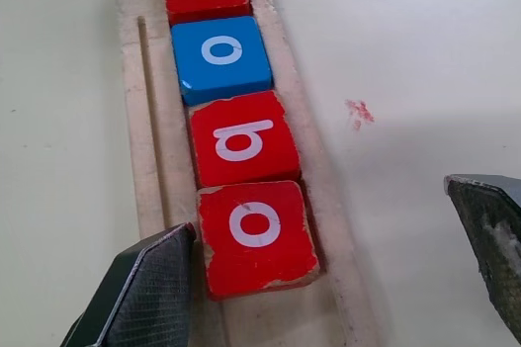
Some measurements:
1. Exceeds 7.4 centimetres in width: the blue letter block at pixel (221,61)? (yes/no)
No.
